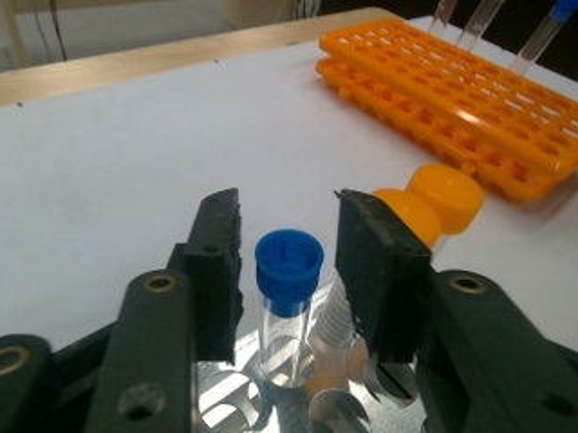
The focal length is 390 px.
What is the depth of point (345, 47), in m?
0.373
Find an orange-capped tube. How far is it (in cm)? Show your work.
Location: (441, 184)
Edge pixels: (420, 168), (471, 219)
Size in pixels = sqrt((471 - 420)**2 + (219 - 168)**2) = 72 px
Actual size ~ 2.0 cm
Distance from the camera = focal length * actual size / size in pixels = 390 * 2.0 / 72 = 10.8 cm
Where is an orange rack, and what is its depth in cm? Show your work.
Location: (515, 134)
Edge pixels: (324, 49), (577, 165)
Size in pixels = sqrt((577 - 324)**2 + (165 - 49)**2) = 278 px
Actual size ~ 23.0 cm
Distance from the camera = focal length * actual size / size in pixels = 390 * 23.0 / 278 = 32.3 cm
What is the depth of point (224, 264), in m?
0.076
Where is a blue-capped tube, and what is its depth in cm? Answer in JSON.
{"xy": [288, 251], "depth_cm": 8.3}
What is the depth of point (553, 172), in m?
0.274
